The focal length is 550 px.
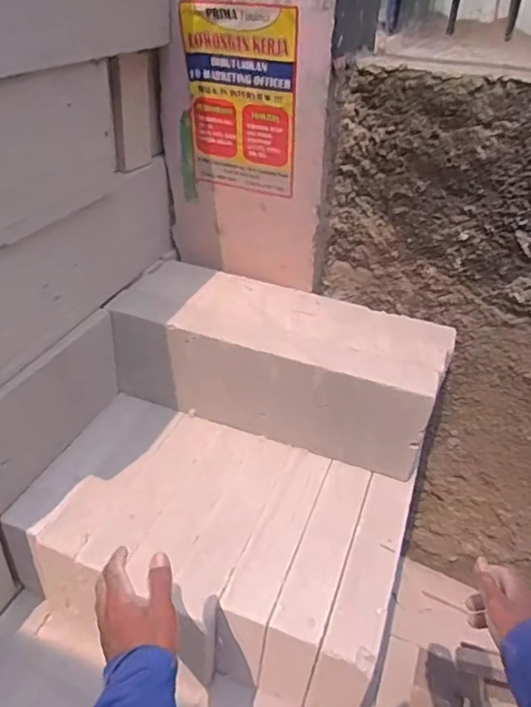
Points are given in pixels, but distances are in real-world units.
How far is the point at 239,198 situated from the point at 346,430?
0.468m

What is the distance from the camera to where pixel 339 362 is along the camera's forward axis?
2.993ft

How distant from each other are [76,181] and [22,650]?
743mm

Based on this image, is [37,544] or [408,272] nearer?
[37,544]

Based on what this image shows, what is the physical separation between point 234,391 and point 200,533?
0.259 metres

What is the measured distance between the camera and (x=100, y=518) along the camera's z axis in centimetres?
86.4

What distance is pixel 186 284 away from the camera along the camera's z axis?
107.9cm

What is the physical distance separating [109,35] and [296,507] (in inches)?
30.22

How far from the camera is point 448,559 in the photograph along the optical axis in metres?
1.411

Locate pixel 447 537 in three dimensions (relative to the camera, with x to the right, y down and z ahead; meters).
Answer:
(0.455, 0.460, 1.371)

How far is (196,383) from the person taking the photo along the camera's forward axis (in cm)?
101.5

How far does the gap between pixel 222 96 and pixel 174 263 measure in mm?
353

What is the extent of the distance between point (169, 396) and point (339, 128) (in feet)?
1.855

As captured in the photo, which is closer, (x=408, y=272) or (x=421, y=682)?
(x=408, y=272)

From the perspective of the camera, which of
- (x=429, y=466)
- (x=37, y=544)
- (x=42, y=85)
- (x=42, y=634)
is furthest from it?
(x=429, y=466)

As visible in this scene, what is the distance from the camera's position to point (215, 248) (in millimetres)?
1113

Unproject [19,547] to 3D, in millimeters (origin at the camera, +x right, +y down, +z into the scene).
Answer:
(-408, 321, 911)

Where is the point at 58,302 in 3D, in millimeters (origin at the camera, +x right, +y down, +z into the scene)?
(-331, -82, 879)

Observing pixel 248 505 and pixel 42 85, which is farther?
pixel 248 505

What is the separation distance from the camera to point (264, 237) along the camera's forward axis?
41.40 inches

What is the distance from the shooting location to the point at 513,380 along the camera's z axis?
104.5cm

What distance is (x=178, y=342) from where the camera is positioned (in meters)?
0.975

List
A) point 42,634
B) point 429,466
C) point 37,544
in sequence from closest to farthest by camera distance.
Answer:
point 37,544
point 42,634
point 429,466
